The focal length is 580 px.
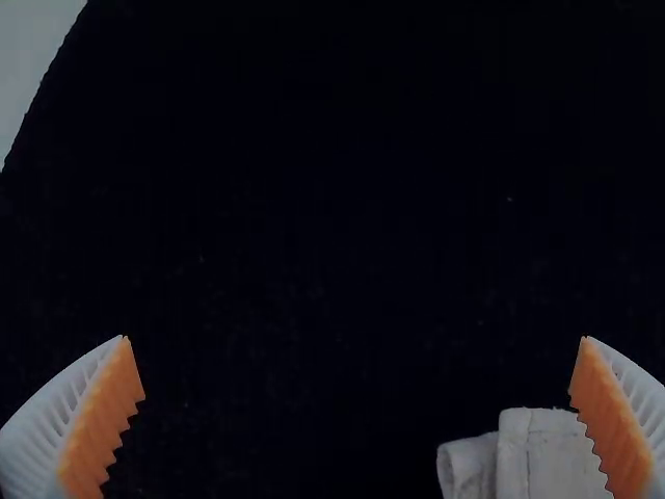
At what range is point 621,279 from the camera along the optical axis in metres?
0.298

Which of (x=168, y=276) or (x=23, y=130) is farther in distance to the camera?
(x=23, y=130)

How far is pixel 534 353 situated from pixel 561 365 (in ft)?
0.052

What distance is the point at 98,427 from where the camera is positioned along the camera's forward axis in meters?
0.099

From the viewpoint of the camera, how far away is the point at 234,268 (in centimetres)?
28.0

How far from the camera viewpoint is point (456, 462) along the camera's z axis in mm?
211

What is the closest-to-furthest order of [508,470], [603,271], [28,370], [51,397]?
[51,397]
[508,470]
[28,370]
[603,271]

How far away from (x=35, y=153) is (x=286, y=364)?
220 millimetres

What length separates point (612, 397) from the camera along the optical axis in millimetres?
103

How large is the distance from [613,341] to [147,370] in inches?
9.32

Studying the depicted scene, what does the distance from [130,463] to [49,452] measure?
0.156 metres

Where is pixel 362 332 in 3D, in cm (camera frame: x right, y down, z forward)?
(0.0, 3.4, 26.8)

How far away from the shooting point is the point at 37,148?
1.020ft

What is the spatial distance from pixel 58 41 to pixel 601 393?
0.451m

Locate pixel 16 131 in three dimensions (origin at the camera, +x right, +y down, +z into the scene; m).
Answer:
(-0.242, -0.089, 0.319)

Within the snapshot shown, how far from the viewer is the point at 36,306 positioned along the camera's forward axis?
25.5 centimetres

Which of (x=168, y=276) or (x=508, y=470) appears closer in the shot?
(x=508, y=470)

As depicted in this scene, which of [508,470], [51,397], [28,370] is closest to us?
[51,397]

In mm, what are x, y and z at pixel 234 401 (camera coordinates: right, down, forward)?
(-57, 63, 244)

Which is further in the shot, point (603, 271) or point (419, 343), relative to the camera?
point (603, 271)

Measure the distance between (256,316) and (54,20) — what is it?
0.348 metres

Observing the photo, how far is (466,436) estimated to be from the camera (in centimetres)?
24.6

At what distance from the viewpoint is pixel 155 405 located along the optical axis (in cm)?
23.8
